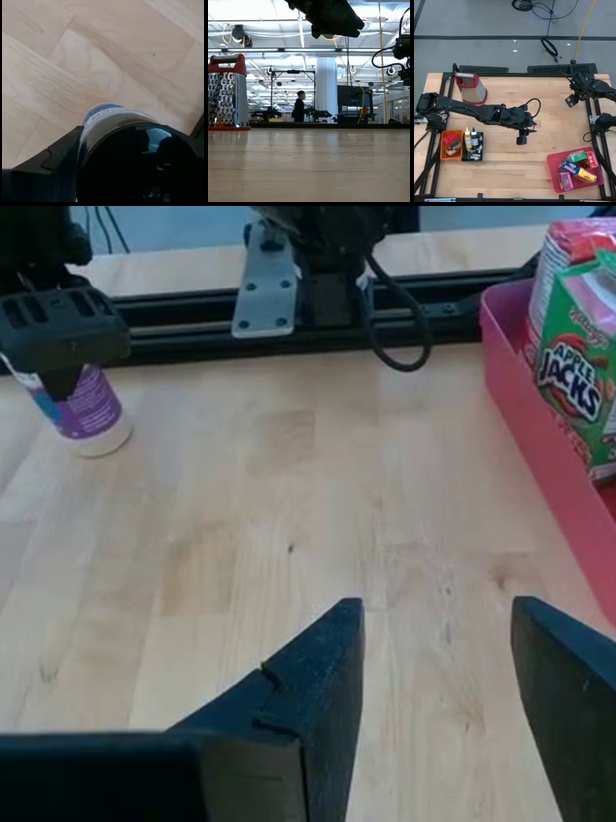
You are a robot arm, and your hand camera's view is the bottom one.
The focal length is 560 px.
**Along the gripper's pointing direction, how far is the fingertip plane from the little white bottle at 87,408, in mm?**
258 millimeters

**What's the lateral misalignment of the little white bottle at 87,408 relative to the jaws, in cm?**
20.0 centimeters left

